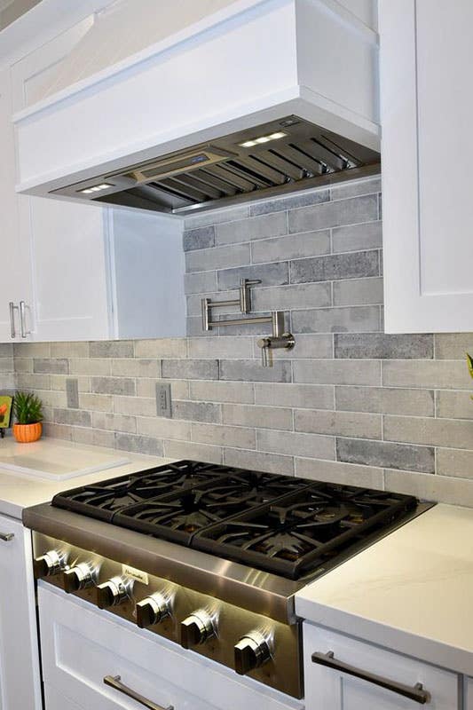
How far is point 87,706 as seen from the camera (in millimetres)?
1710

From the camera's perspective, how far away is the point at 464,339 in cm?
164

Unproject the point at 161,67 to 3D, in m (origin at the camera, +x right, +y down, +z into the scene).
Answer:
(-0.18, -0.69, 1.47)

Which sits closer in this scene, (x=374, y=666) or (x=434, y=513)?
(x=374, y=666)

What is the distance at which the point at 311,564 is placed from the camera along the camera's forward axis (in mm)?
1328

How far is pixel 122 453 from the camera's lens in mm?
2615

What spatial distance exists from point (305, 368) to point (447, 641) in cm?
108

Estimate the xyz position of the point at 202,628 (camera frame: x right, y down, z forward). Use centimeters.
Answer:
(-7, 61, 136)

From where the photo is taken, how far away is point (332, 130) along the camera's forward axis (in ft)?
4.56

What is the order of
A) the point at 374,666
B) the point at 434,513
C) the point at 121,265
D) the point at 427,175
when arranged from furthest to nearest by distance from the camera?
the point at 121,265, the point at 434,513, the point at 427,175, the point at 374,666

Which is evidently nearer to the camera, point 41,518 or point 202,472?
point 41,518

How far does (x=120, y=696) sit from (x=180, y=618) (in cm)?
37

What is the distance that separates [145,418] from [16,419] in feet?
3.29

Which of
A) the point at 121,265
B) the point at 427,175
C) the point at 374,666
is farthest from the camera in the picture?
the point at 121,265

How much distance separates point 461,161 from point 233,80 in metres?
0.52

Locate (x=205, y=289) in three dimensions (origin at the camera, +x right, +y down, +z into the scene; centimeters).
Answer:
(-12, -24, 228)

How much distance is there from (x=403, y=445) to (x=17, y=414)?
199 cm

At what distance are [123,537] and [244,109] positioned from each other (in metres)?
1.08

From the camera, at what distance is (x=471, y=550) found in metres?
1.40

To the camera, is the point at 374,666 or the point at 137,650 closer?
the point at 374,666

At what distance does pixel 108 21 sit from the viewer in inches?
71.6

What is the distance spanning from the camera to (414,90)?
4.37ft

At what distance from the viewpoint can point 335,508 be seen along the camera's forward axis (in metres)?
1.67
